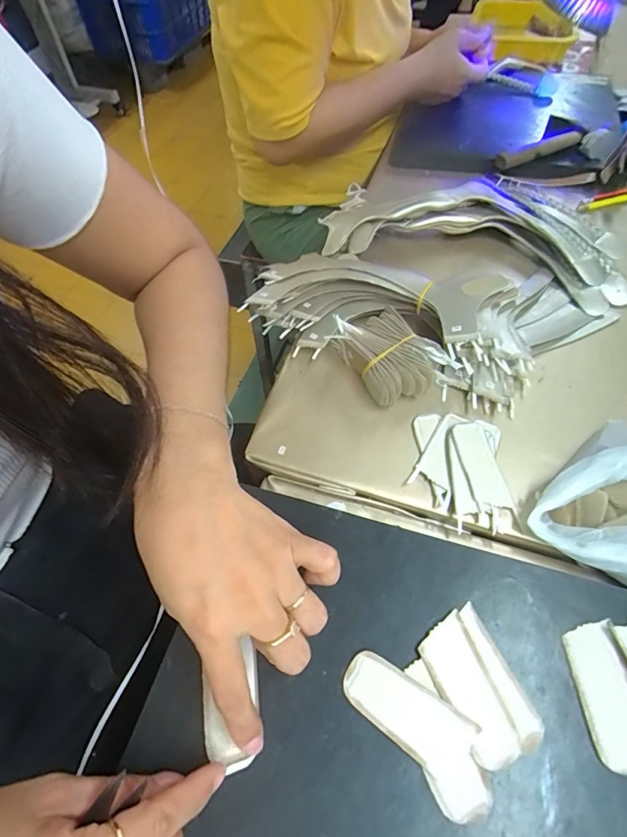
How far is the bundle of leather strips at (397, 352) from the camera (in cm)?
37.9
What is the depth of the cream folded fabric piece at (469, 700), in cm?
23.9
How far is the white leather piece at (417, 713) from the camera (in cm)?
23.4
